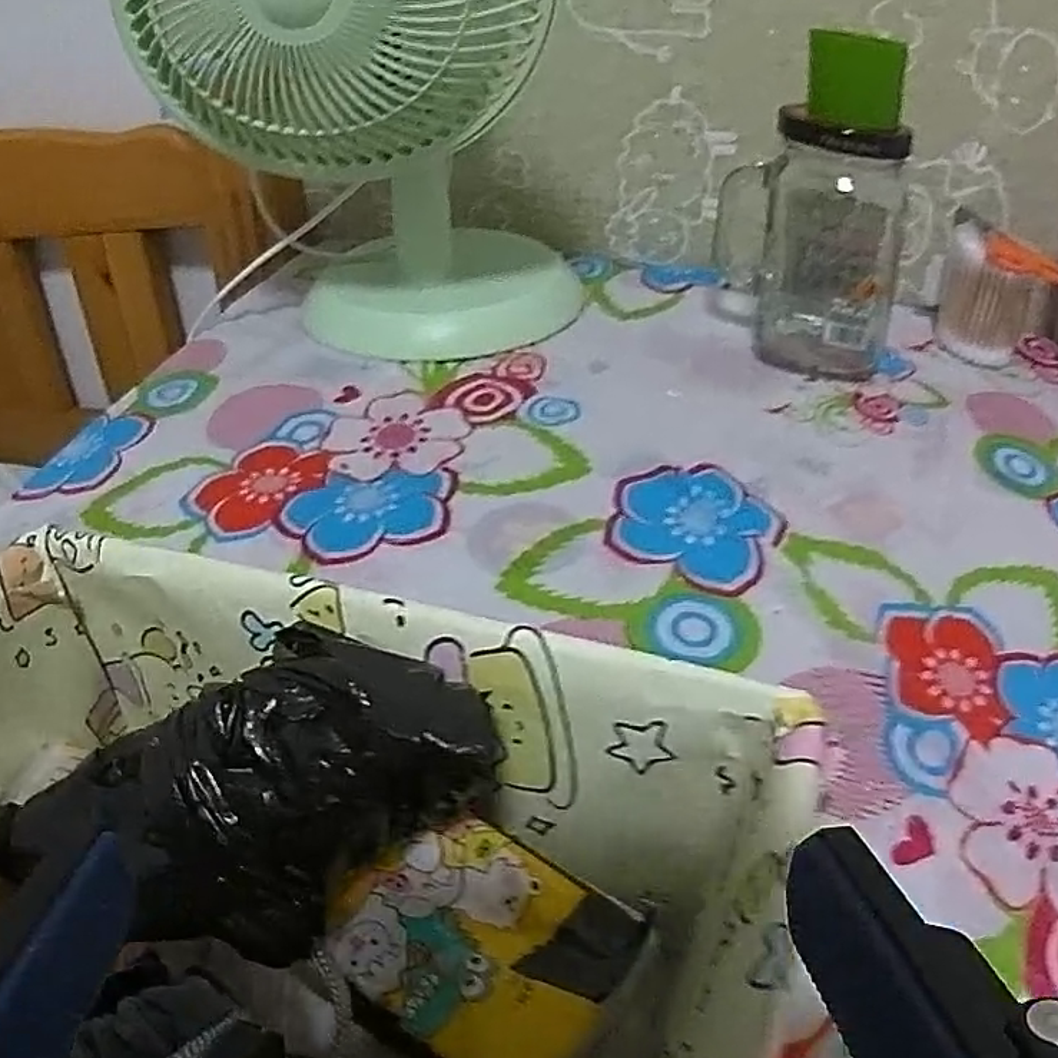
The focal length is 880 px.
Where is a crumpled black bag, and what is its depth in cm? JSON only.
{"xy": [309, 775], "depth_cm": 14.6}
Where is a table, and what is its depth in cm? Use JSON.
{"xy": [753, 414], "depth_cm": 42.2}
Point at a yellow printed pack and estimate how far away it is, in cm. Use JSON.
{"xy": [481, 947], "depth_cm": 15.8}
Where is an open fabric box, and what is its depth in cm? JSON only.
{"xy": [696, 760], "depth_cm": 17.4}
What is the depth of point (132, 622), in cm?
21.6
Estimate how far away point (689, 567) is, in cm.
33.9
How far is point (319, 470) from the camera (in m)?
0.404
